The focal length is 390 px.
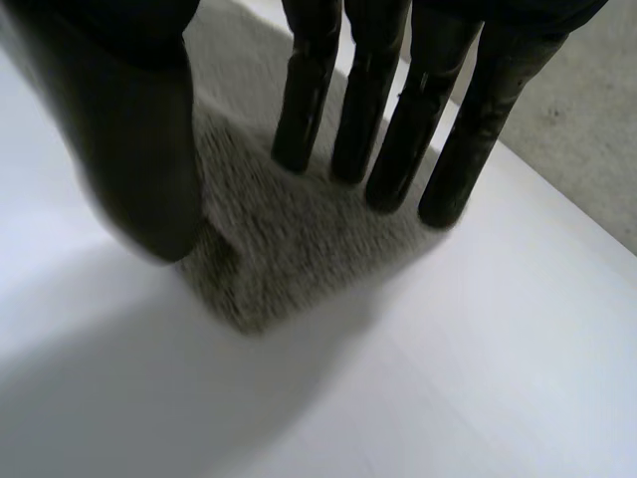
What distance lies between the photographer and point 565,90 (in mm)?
554

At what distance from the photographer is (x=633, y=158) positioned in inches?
20.81

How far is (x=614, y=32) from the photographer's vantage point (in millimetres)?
508

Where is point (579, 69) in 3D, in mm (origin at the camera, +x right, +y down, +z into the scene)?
(367, -231, 538)

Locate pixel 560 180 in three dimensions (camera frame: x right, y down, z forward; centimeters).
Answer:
(37.0, -8.3, 58.5)

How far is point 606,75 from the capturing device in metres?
0.52

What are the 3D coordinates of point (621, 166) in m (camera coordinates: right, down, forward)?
(0.425, -0.095, 0.538)

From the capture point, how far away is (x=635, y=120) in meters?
0.52

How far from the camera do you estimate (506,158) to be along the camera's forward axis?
0.56 metres

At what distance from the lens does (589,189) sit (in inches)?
22.27

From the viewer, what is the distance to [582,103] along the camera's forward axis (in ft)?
1.79

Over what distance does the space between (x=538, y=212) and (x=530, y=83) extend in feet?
0.73

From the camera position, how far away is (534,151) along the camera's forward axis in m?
0.59
